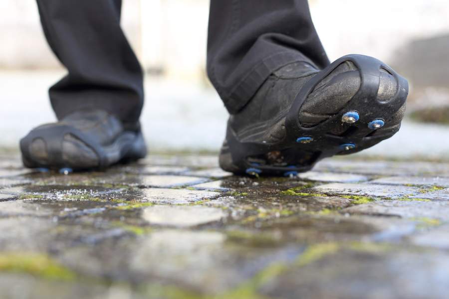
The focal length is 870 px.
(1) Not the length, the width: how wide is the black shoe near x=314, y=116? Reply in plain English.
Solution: Measured across, the black shoe near x=314, y=116 comes to 114 mm.
